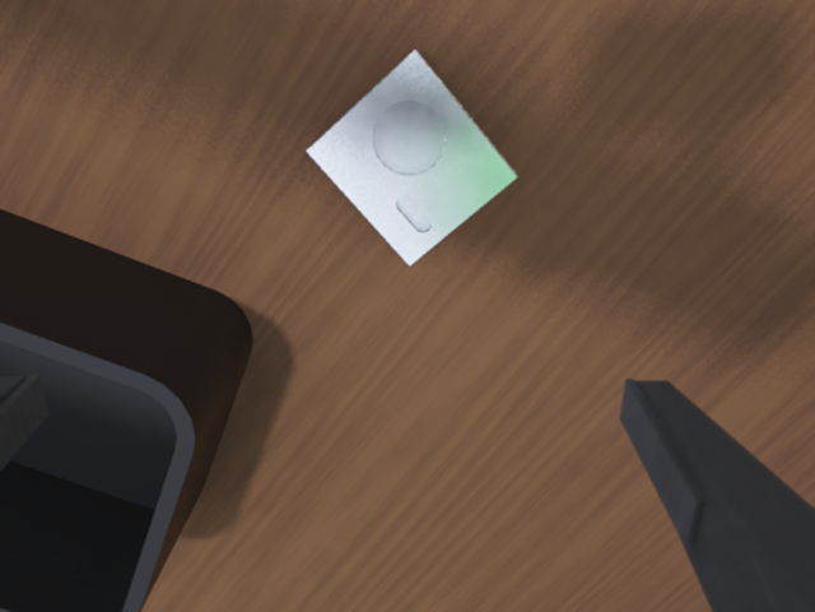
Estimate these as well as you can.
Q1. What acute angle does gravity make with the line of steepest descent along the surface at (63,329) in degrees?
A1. 0

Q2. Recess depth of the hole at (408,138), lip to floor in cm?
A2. 0.4

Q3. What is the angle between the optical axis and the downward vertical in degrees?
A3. 21

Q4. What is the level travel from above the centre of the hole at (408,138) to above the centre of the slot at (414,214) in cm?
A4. 3.2

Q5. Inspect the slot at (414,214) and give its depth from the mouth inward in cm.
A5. 0.4

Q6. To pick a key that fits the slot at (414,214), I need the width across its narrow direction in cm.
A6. 0.8

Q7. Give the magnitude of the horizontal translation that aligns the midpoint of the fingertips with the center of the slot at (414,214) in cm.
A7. 2.2

